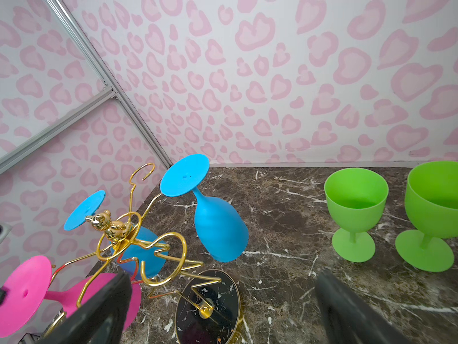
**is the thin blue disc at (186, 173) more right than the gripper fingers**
nope

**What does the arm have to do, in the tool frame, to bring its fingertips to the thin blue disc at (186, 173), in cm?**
5 cm to the left, 3 cm down, 18 cm forward

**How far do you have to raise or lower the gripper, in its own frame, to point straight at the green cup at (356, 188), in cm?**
9 cm down

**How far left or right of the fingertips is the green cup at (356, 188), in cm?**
24 cm to the right

